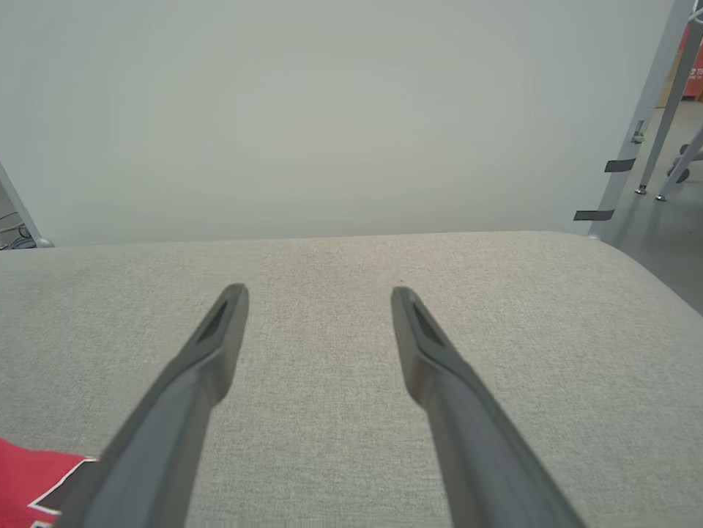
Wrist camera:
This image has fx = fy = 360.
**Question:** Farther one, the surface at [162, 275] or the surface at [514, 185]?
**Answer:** the surface at [514, 185]

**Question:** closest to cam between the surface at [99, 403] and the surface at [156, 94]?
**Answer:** the surface at [99, 403]

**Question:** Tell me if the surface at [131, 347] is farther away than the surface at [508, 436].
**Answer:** yes

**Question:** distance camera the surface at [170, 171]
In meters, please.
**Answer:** 0.658m

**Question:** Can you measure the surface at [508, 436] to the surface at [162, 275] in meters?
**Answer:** 0.432m

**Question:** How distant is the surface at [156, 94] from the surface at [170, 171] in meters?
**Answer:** 0.141m

